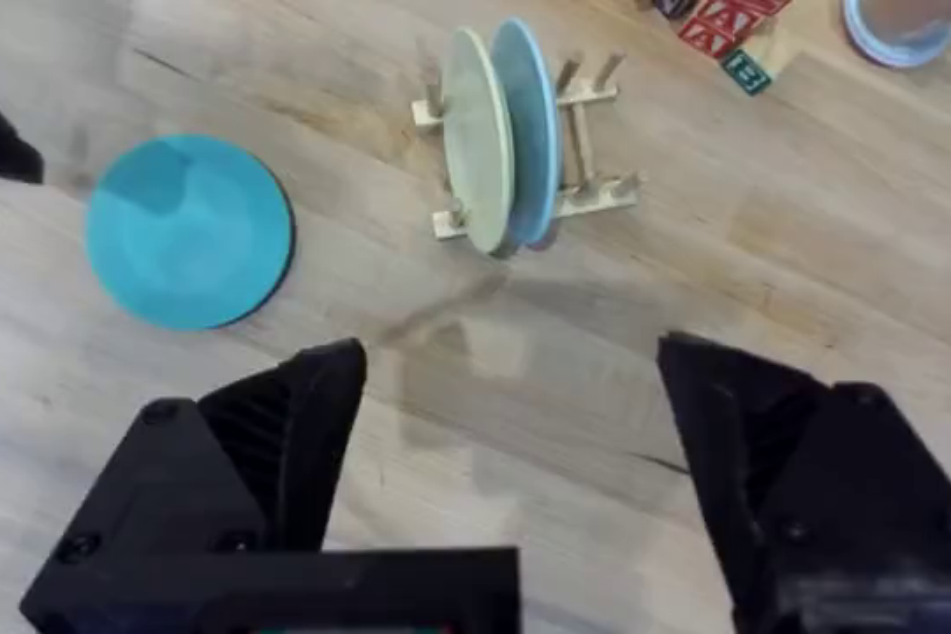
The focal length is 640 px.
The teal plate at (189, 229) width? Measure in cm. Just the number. 11.7
